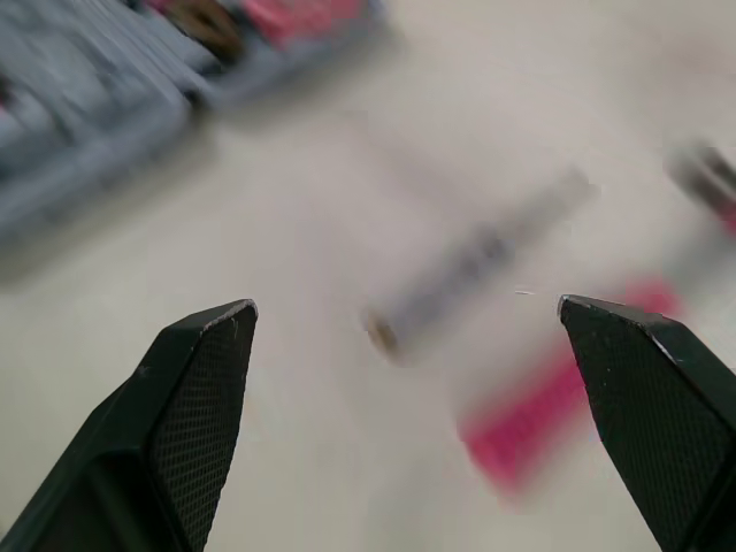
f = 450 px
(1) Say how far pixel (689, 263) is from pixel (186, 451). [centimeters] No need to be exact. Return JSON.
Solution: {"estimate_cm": 20}
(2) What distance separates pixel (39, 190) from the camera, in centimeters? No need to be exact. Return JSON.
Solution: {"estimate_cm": 18}
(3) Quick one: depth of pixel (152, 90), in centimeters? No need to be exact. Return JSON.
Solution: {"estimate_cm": 21}
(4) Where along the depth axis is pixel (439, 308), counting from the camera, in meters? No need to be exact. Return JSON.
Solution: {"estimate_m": 0.18}
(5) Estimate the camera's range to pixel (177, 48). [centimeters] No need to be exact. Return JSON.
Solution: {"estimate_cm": 22}
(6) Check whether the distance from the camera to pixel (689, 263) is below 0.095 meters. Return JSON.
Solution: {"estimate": false}
